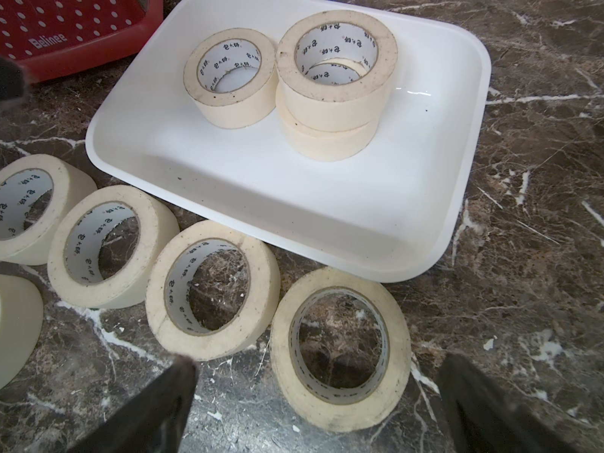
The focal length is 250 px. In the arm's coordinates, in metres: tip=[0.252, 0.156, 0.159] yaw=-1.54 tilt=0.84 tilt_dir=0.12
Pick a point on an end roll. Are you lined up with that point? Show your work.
End roll: pixel (335, 418)
Spot straight below the gripper: (337, 347)
Error right in the picture ~ 0.000 m
Error up in the picture ~ -0.043 m
Picture right, in the arm's axes = (cos(yaw), sin(yaw)) = (cos(-1.54), sin(-1.54)) = (0.031, -1.000)
Picture up, in the arm's axes = (-sin(yaw), cos(yaw)) = (1.000, 0.031)
Move = error right * picture right + error up * picture up = 0.000 * (0.031, -1.000) + (-0.043) * (1.000, 0.031) = (-0.043, -0.001) m
Target = tip + move = (0.252, 0.156) + (-0.043, -0.001) = (0.209, 0.155) m
Distance to move = sqrt((-0.043)**2 + (-0.001)**2) = 0.043 m
Lined up (within 0.02 m)? 0.043 >= 0.02, so no
